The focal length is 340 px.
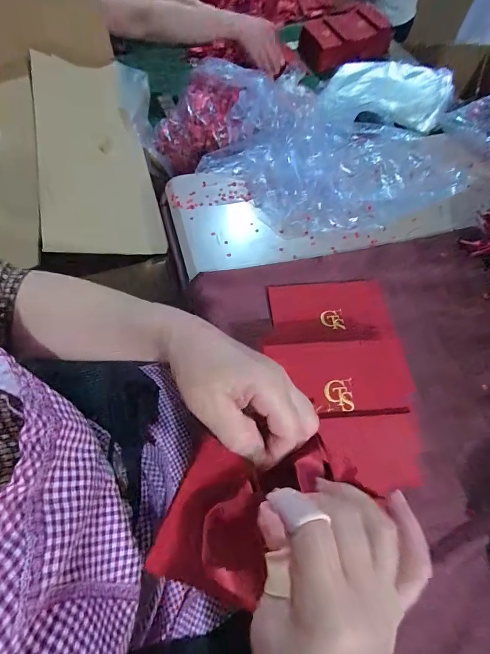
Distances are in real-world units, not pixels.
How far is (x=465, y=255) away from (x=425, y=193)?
11.6 cm

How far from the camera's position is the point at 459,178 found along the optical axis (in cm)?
51.1

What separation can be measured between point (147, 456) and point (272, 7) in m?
1.507

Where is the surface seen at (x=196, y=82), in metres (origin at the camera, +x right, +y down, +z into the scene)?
(-0.100, -0.500, 0.694)

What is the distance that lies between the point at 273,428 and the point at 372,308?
25.0cm

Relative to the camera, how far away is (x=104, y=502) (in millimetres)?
268

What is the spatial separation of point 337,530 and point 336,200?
41.1cm

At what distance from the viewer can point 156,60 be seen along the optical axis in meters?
1.089

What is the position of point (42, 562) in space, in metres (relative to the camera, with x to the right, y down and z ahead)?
(-0.109, 0.126, 0.182)

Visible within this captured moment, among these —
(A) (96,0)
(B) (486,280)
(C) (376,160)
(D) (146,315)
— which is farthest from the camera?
(A) (96,0)

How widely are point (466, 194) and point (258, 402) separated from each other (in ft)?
1.599

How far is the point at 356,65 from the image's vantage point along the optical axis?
1.028 meters

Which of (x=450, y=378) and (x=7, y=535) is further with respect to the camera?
(x=450, y=378)

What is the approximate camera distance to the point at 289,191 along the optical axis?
0.462 meters

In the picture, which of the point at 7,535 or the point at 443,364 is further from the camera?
the point at 443,364

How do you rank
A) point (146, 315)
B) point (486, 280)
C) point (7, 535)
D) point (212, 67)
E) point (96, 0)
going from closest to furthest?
point (7, 535) < point (146, 315) < point (486, 280) < point (212, 67) < point (96, 0)

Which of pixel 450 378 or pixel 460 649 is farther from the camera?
pixel 450 378

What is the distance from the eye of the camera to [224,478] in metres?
0.231

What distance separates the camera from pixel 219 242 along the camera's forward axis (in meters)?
0.446

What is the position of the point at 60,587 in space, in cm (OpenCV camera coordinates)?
(-11.3, 15.9, 20.7)

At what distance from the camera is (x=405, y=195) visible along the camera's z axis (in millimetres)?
495

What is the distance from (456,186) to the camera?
50.4 centimetres

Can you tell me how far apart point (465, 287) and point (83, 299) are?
1.447ft
